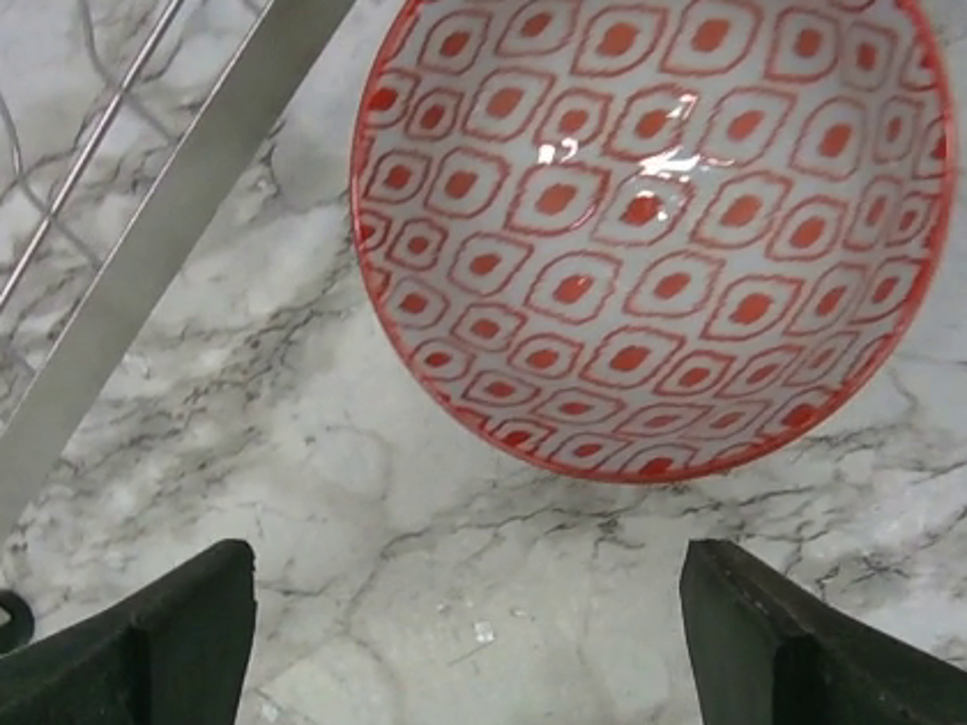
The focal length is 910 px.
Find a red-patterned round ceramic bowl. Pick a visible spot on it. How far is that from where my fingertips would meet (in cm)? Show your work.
Where the fingertips would meet: pixel (469, 557), depth: about 14.9 cm
Red-patterned round ceramic bowl: pixel (657, 164), depth: about 21.8 cm
Forward = object depth - fingertip depth = 21.8 - 14.9 = 6.9 cm
Right of the fingertips: about 4.2 cm
Down from the fingertips: about -8.6 cm
Total distance = sqrt(forward^2 + right^2 + down^2) = sqrt(6.9^2 + 4.2^2 + (-8.6)^2) = 11.8 cm
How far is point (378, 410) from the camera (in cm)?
27.7
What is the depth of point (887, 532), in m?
0.251
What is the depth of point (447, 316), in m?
0.207
